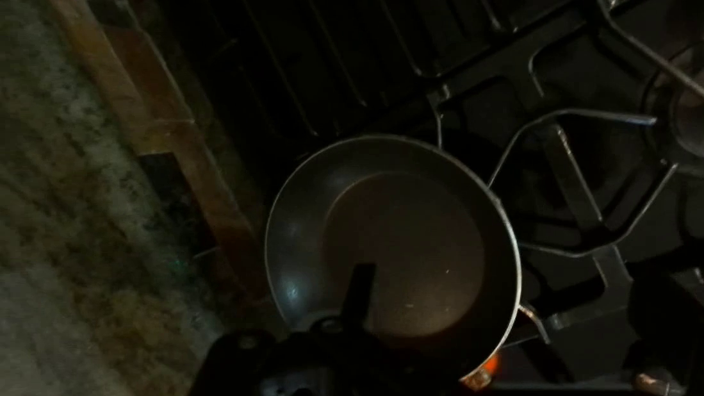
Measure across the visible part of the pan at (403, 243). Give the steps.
Real size ≈ 20.2 cm
Edge pixels: (270, 209), (521, 284)
Size in pixels = √((521 - 270)² + (284 - 209)²) = 262 px
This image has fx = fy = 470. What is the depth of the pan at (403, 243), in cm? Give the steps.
Distance = focal length × real size / size in pixels = 470 × 20.2 / 262 = 36.2 cm
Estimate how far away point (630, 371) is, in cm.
40.7
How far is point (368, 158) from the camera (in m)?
0.363
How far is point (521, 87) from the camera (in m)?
0.358
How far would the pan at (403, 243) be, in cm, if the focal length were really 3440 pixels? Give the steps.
Distance = focal length × real size / size in pixels = 3440 × 20.2 / 262 = 265.2 cm
